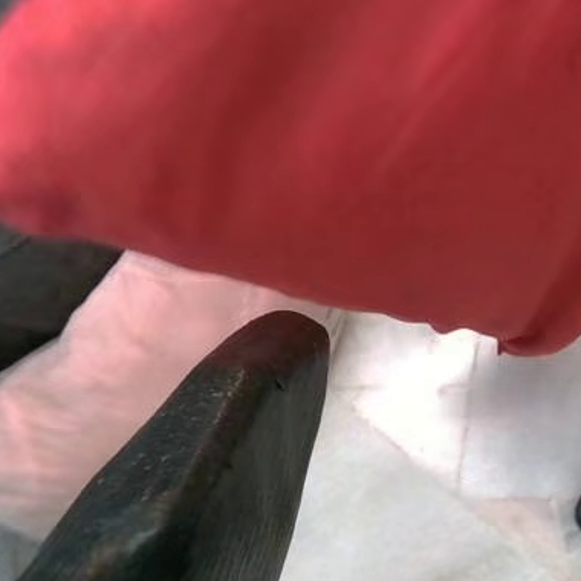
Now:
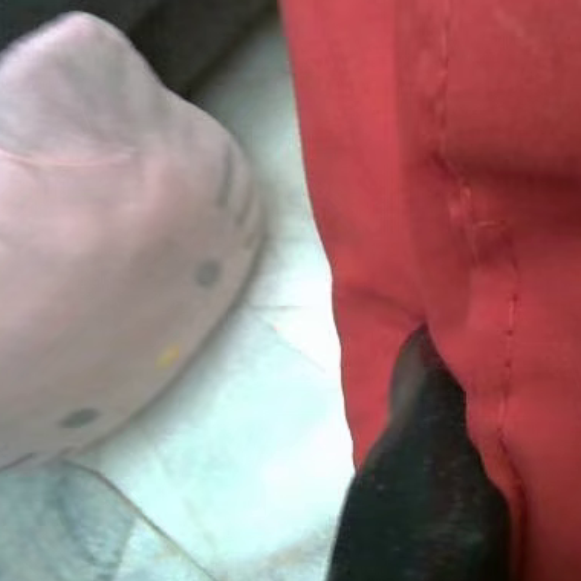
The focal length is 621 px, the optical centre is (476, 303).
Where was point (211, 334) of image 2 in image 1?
hidden
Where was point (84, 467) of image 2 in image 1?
hidden
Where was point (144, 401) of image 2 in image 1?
hidden
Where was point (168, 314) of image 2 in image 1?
hidden
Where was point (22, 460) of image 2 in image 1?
hidden
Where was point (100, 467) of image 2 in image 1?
hidden
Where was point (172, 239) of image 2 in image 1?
hidden
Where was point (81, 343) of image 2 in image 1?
hidden
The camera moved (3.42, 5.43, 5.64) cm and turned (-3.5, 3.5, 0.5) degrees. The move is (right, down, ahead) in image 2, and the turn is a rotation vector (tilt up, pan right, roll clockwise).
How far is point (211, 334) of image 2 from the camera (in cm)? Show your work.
In image 1: hidden, so can't triangulate
Depth by eye ≈ 71.3 cm
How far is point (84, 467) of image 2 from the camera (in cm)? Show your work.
In image 1: hidden, so can't triangulate
Depth by eye ≈ 69.8 cm
